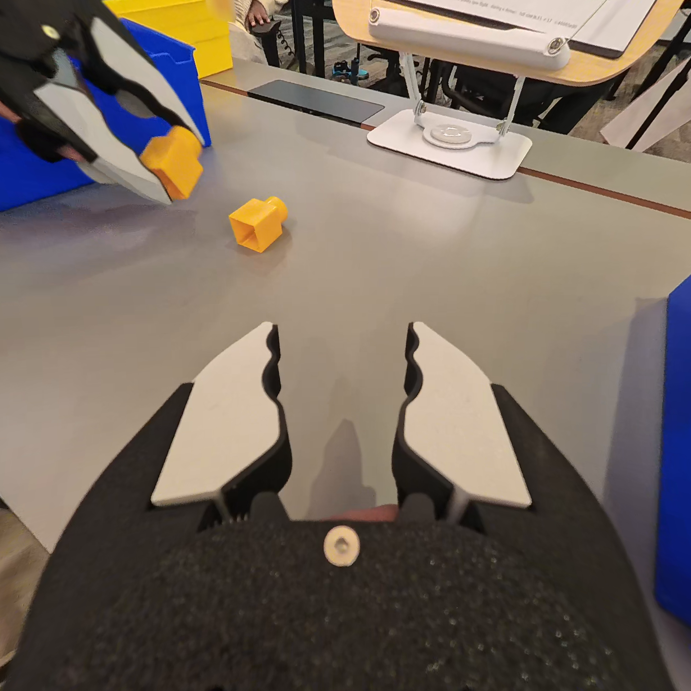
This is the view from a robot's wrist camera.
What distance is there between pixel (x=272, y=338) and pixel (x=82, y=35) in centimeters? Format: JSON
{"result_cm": 28.4}
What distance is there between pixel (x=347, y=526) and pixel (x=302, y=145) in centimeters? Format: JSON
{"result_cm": 51.6}
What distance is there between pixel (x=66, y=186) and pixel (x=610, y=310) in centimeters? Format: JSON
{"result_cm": 59.9}
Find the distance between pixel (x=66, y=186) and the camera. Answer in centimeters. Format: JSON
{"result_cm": 34.4}
